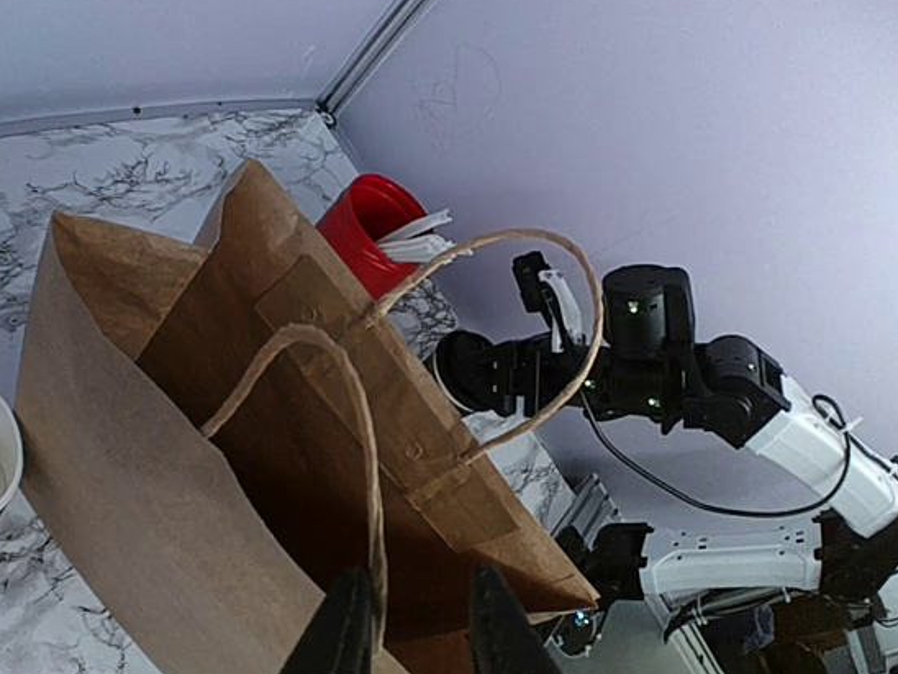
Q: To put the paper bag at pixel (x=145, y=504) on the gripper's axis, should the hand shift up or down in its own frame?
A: You'd move down.
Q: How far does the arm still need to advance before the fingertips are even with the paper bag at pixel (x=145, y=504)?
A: 3.2 inches.
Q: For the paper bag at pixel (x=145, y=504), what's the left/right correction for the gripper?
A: I'd say 4.3 inches to the left.
